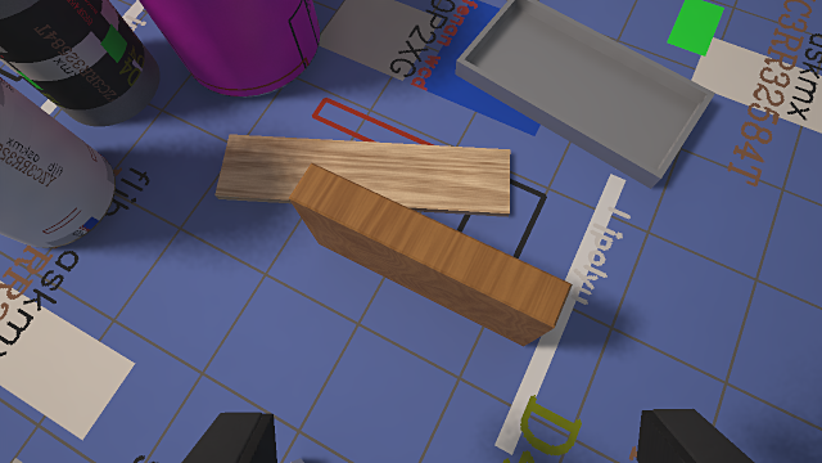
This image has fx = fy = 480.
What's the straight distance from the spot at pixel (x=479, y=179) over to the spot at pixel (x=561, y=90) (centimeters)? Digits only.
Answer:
7
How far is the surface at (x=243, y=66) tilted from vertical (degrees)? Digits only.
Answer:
0
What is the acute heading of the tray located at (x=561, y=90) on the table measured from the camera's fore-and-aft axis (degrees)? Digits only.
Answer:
49
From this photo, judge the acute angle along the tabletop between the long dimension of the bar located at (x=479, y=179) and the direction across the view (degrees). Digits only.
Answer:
4
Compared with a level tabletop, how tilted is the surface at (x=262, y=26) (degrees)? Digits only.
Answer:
90
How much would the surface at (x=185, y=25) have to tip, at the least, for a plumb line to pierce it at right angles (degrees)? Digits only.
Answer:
90
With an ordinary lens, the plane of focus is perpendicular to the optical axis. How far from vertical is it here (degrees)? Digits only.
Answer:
70
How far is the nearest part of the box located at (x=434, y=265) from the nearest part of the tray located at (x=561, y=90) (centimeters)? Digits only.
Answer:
8
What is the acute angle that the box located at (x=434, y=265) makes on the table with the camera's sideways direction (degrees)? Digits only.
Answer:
27
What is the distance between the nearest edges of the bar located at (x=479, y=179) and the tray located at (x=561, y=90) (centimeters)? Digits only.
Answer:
2
